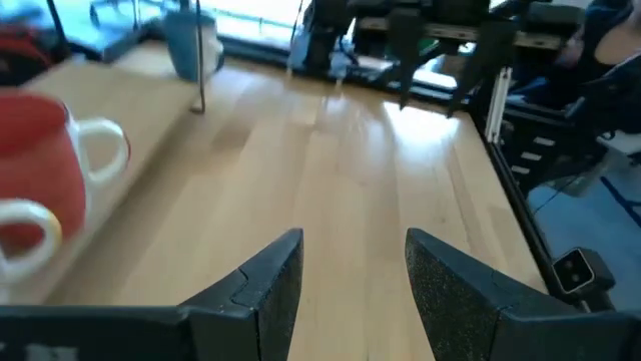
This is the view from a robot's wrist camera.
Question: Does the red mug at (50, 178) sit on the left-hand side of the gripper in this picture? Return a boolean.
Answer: true

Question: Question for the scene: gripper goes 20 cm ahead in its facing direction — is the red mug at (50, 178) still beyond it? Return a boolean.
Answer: false

